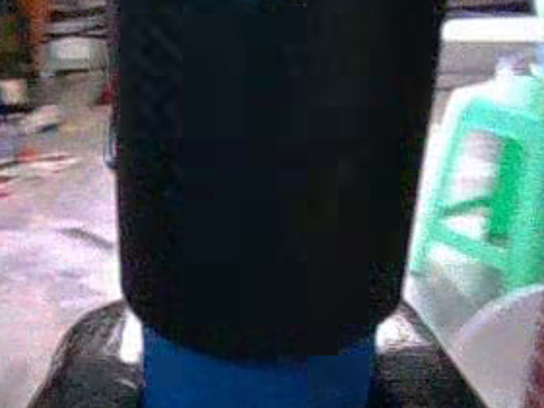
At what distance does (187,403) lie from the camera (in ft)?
0.209

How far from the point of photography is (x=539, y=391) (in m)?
0.962

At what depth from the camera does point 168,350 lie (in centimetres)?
6.4

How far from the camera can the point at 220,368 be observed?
0.062 m

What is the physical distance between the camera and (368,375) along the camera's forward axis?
0.223 ft
